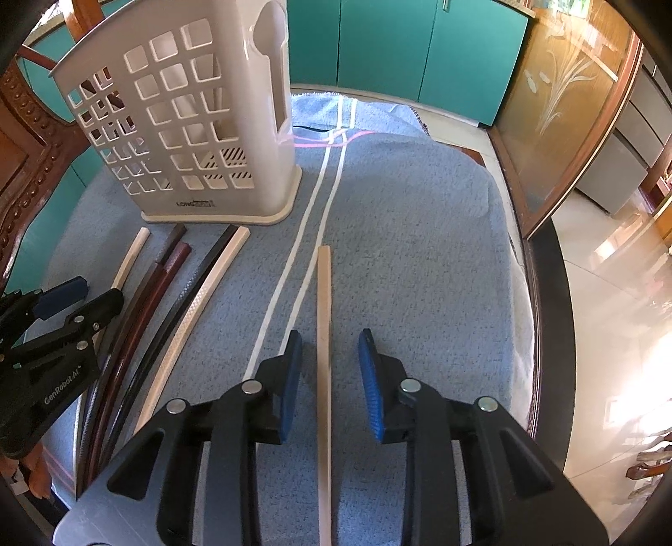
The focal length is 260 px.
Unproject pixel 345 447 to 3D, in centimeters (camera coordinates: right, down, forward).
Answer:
(0.6, 8.3, 10.2)

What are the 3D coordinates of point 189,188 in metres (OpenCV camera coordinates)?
(-0.091, -0.053, 0.140)

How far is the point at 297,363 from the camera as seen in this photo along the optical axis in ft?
0.337

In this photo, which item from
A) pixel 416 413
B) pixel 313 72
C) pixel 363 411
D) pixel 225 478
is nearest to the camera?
pixel 225 478

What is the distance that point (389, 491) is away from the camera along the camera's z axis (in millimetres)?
89

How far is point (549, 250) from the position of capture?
0.707 m

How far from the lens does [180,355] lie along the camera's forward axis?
12.2cm

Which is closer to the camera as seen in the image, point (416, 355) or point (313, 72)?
point (416, 355)

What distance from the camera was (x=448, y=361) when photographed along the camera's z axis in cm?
12.0

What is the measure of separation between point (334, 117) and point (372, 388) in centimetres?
22.1

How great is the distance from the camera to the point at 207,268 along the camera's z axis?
14.6 cm

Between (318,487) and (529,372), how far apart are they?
0.139 m

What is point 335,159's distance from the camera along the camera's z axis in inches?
7.40

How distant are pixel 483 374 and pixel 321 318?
9.4 cm

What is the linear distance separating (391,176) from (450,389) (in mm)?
141

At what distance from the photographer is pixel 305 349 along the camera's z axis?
4.96 inches

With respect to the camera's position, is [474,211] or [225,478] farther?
[474,211]

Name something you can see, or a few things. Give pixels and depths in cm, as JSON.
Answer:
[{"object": "blue towel", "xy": [420, 261], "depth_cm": 14.4}, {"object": "light wooden chopstick", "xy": [324, 336], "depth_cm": 12.7}]
